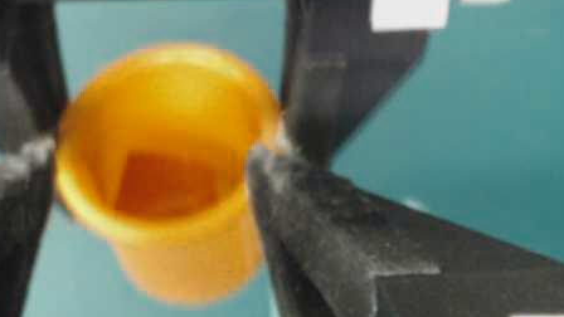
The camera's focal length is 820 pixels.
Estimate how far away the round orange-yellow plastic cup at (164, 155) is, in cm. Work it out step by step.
Physical size ~ 7.1 cm
Opposite edges: (148, 293), (178, 45)
Size in pixels = sqrt((178 - 148)**2 + (293 - 45)**2) = 250 px
Depth = focal length * physical size / size in pixels = 820 * 7.1 / 250 = 23.3 cm
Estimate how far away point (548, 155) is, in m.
0.333
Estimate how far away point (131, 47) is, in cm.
38.0
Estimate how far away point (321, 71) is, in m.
0.171
